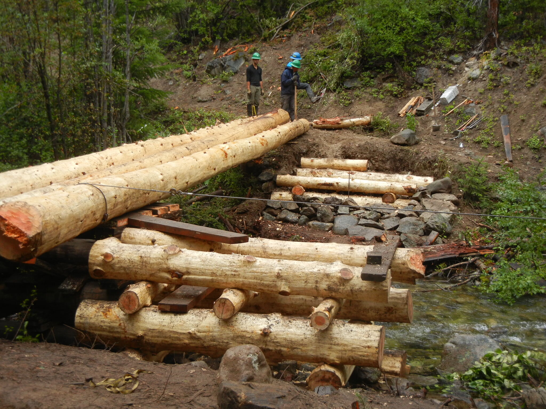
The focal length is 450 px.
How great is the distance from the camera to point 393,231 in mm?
9836

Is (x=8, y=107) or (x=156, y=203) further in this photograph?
(x=8, y=107)

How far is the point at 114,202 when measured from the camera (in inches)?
223

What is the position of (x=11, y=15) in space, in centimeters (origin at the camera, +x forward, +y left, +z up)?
(1003, 587, 425)

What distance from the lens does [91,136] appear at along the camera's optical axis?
11.7 meters

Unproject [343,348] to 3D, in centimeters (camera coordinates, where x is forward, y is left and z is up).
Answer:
(439, -69, -141)

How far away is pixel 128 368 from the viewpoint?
13.7 ft

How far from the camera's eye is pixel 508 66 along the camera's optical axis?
14070 millimetres

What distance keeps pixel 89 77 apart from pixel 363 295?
10042 millimetres

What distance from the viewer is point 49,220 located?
452 centimetres

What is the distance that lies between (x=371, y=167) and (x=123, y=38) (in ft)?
26.4

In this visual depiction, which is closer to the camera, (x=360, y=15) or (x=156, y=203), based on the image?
(x=156, y=203)

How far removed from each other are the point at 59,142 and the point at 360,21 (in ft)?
36.9

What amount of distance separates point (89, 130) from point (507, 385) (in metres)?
10.5

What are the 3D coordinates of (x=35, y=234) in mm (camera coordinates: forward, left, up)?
(4289, 2271, -287)

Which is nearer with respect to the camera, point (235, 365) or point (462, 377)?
point (235, 365)

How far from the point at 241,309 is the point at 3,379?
2.49 metres

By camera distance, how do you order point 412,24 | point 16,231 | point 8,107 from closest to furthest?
point 16,231, point 8,107, point 412,24

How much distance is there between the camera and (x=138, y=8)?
1351 cm

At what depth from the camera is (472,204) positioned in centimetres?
1054

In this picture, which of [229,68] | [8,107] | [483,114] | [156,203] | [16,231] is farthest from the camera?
[229,68]

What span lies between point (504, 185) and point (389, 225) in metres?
2.44

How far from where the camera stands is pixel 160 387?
12.6 ft
